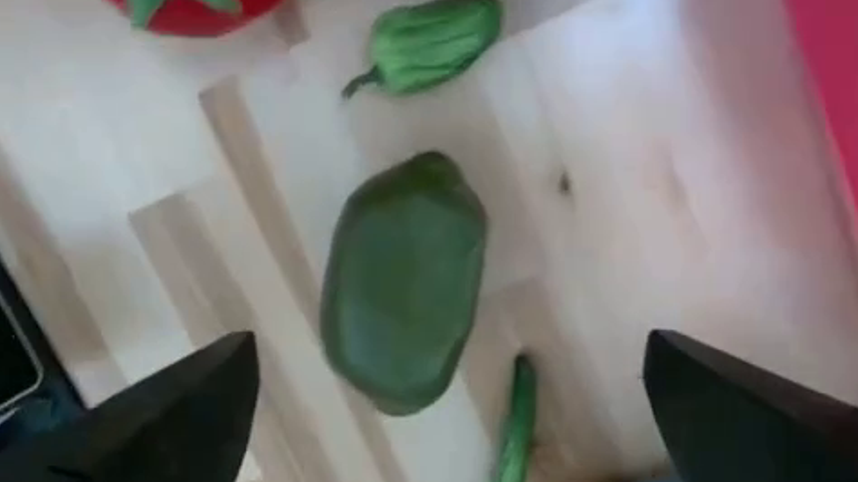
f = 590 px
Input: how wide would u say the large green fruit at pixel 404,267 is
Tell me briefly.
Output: Looks like 4.2 cm.
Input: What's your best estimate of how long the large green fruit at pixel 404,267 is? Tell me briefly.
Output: 7.5 cm or so.
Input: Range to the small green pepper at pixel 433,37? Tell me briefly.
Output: Around 16.4 cm.
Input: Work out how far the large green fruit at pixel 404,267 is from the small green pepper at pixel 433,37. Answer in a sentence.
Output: They're about 6.5 cm apart.
